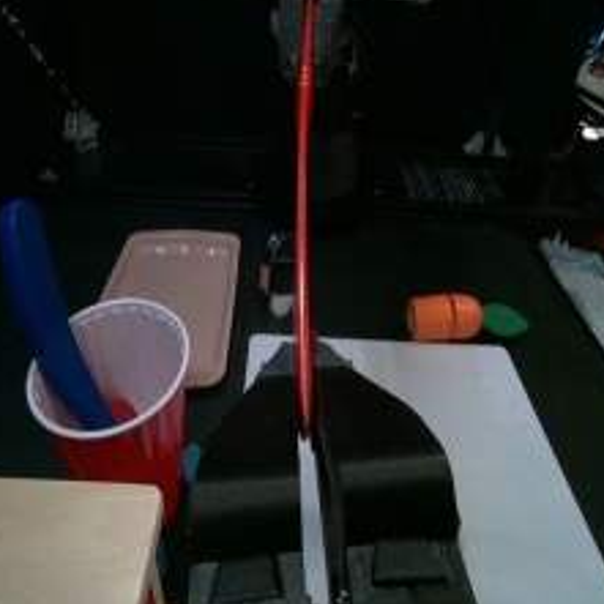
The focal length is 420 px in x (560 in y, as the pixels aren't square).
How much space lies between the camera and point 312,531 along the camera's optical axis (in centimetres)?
30.7

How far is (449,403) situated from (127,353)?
0.936 feet

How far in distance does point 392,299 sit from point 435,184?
271 mm

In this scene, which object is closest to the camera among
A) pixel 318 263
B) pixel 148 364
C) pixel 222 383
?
pixel 148 364

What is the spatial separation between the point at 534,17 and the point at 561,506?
617 millimetres

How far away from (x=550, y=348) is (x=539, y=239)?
0.218m

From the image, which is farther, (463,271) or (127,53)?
(127,53)

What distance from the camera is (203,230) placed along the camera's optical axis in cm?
55.4

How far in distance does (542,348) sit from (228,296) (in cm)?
34.6

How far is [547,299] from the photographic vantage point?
0.522 meters

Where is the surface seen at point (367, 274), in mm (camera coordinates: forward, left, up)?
(527, -81, 26)

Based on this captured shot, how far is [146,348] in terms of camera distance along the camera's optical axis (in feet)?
0.981

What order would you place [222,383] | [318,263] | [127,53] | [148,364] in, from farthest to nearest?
[127,53], [318,263], [222,383], [148,364]

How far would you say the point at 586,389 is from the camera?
0.423 metres

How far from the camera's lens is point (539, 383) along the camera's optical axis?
0.424 meters

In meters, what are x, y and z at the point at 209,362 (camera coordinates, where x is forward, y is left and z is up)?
(0.414, 0.092, -0.044)

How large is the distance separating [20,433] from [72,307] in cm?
13.3

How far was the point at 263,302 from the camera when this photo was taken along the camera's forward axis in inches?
18.73

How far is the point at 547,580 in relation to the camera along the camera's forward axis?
0.298 metres

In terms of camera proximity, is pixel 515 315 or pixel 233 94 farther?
pixel 233 94

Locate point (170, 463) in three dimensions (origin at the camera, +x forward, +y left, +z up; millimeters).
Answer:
(265, 83, -77)

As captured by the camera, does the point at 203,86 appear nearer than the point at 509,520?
No

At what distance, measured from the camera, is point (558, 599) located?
290mm
